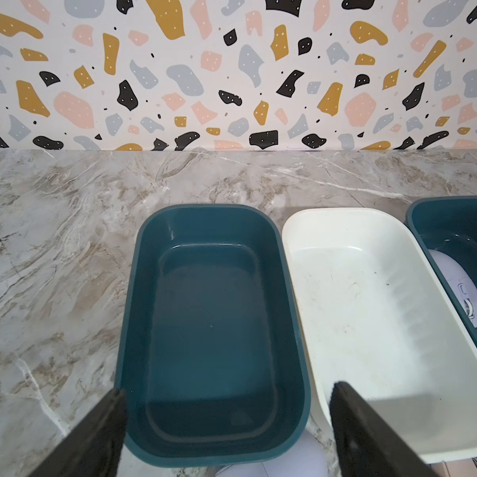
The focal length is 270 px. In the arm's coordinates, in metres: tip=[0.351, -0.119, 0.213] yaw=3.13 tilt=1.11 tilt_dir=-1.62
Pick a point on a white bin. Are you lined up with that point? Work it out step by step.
White bin: at (388, 340)
Where the gripper would land if lowered straight down: (211, 438)
Gap right in the picture ≈ 0.207 m
Gap up in the picture ≈ 0.089 m
Picture right, in the arm's axes = (cos(yaw), sin(yaw)) = (cos(3.13), sin(3.13)) = (-1.000, 0.012)
Picture up, in the arm's axes = (-sin(yaw), cos(yaw)) = (-0.012, -1.000)
Move = gap right * picture right + gap up * picture up = 0.207 * (-1.000, 0.012) + 0.089 * (-0.012, -1.000) = (-0.208, -0.087) m
Goal = tip + move = (0.351, -0.119) + (-0.208, -0.087) = (0.143, -0.206) m
Length of the move = sqrt((-0.208)^2 + (-0.087)^2) = 0.225 m
Lined up (within 0.02 m)? 0.225 >= 0.02, so no
